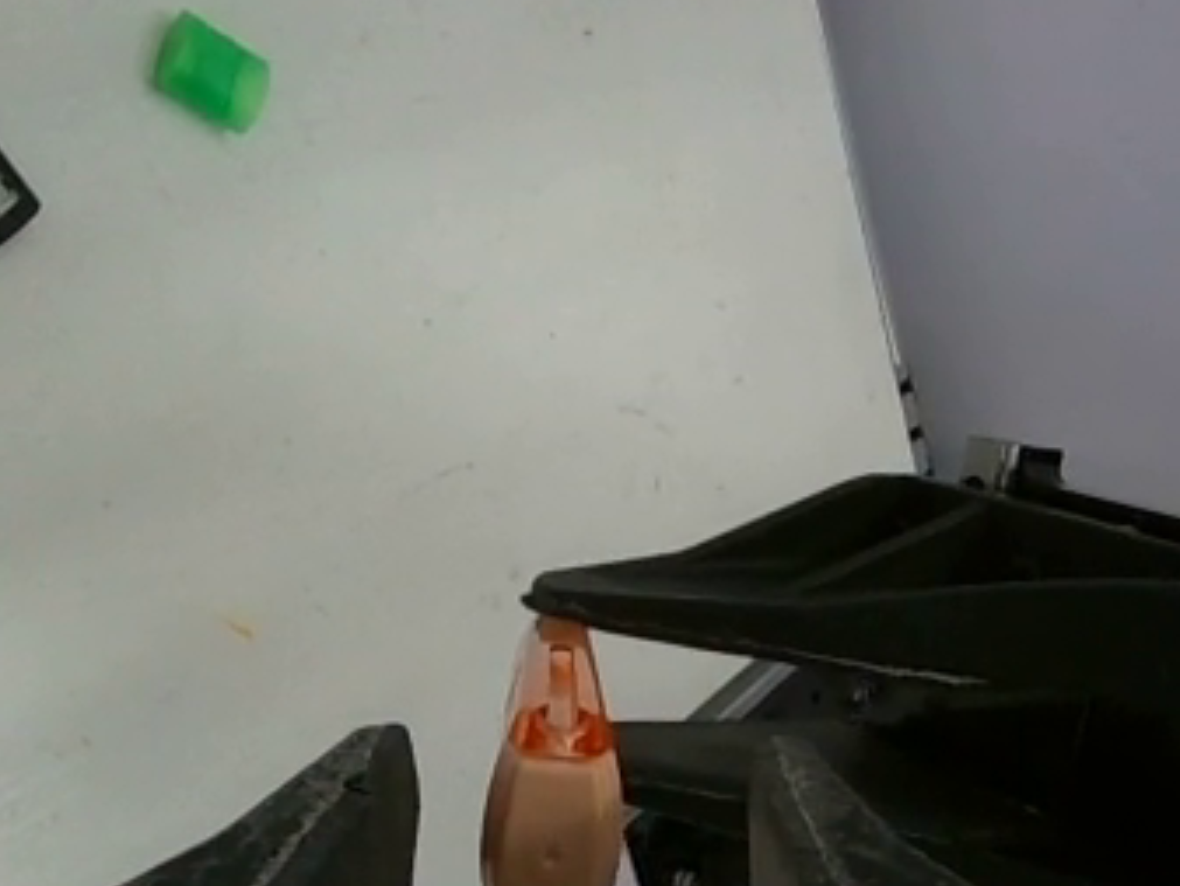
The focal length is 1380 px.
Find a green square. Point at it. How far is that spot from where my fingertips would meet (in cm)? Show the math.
Where the fingertips would meet: pixel (579, 763), depth ≈ 14.9 cm
Green square: pixel (208, 71), depth ≈ 43.1 cm
Forward = object depth - fingertip depth = 43.1 - 14.9 = 28.2 cm
Right of the fingertips ≈ -12.7 cm
Down from the fingertips ≈ -18.6 cm
Total distance = √(forward² + right² + down²) = √(28.2² + (-12.7)² + (-18.6)²) = 36.1 cm
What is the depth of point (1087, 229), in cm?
75.5
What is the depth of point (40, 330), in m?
0.403
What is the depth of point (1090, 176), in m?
0.741
